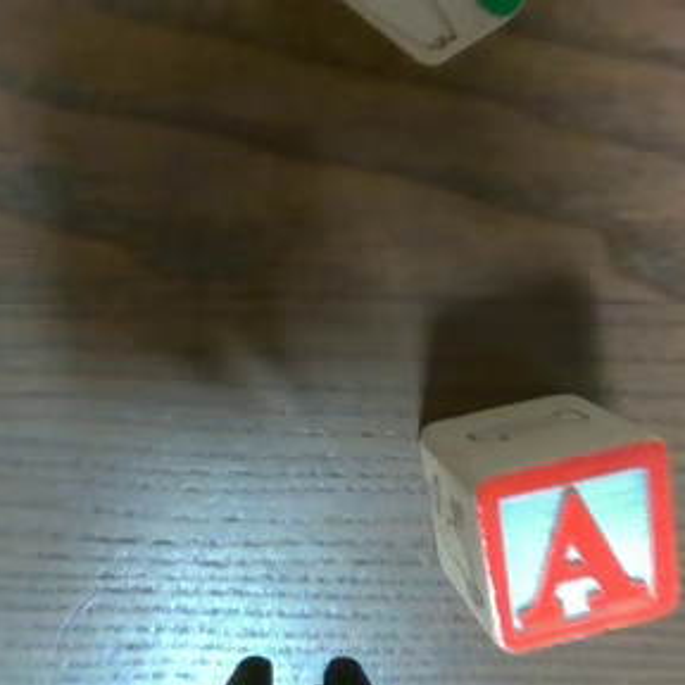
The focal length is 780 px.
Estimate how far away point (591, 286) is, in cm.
13.5
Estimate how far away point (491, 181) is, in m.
0.13
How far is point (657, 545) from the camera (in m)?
0.12
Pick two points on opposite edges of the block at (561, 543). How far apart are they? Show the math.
Physical span ≈ 3.9 cm
Opposite edges: (531, 403), (582, 638)
Span in pixels = √((582 - 531)² + (638 - 403)²) = 240 px
